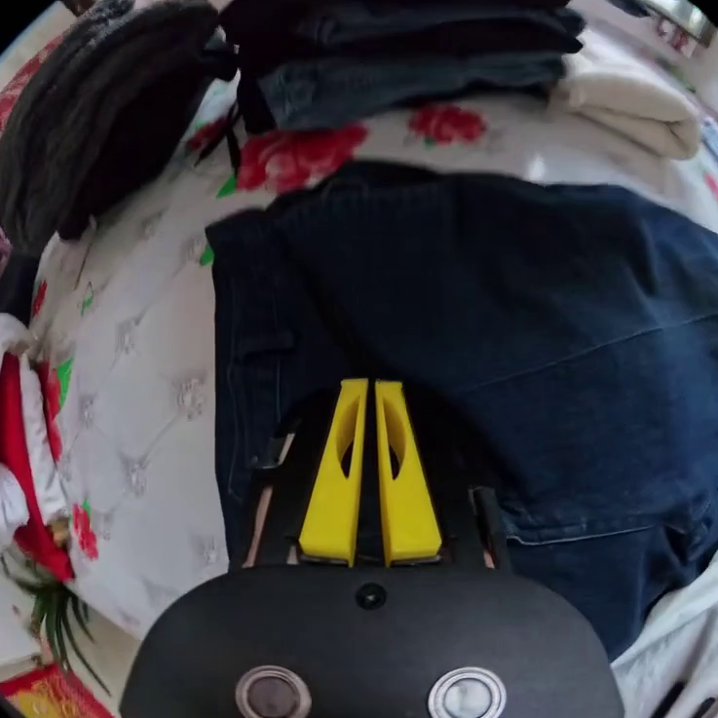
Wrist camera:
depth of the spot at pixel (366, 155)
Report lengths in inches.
About 9.2 inches.
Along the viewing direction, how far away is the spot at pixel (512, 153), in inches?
It's 8.3 inches away.
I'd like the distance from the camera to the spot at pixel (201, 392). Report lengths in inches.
Maybe 8.5 inches.
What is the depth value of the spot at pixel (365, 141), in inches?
The depth is 9.4 inches.
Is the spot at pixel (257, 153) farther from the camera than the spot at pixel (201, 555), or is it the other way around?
The more distant is the spot at pixel (257, 153).
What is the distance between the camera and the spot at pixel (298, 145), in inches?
10.0 inches.
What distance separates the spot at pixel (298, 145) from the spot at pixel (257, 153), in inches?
Roughly 2.1 inches.
